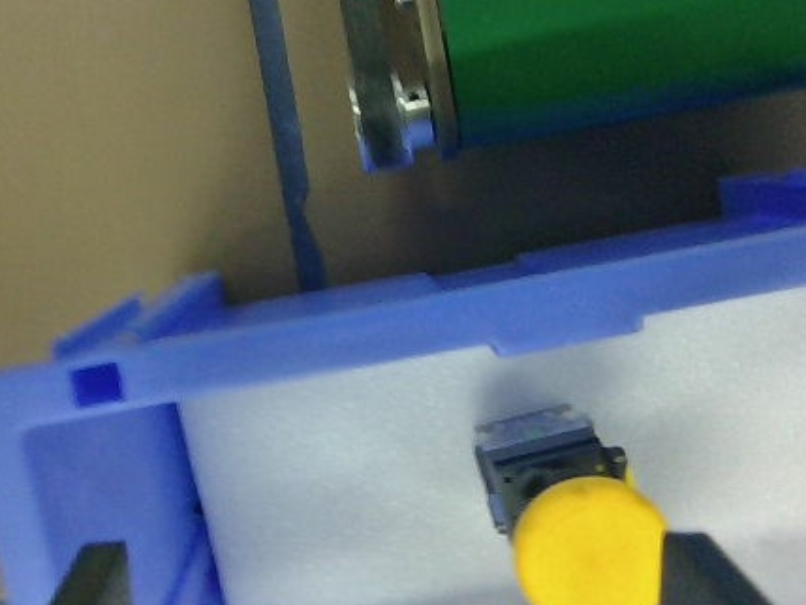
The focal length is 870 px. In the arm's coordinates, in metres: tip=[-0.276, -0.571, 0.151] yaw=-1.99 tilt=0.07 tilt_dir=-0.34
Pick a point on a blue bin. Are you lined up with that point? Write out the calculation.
Blue bin: at (77, 448)
Going straight down, the gripper lands at: (364, 401)
Offset right in the image ≈ -0.072 m
Offset up in the image ≈ 0.007 m, ignoring height (the point only appears below the landing spot because of the viewpoint)
Image right, in the arm's axes = (cos(yaw), sin(yaw)) = (cos(-1.99), sin(-1.99)) = (-0.407, -0.913)
Image up, in the arm's axes = (-sin(yaw), cos(yaw)) = (0.913, -0.407)
Move = offset right × image right + offset up × image up = -0.072 × (-0.407, -0.913) + 0.007 × (0.913, -0.407) = (0.036, 0.063) m
Goal = tip + move = (-0.276, -0.571) + (0.036, 0.063) = (-0.240, -0.508) m
Distance to move = √(0.036² + 0.063²) = 0.073 m
Lined up (within 0.02 m)? 0.073 ≥ 0.02, so no
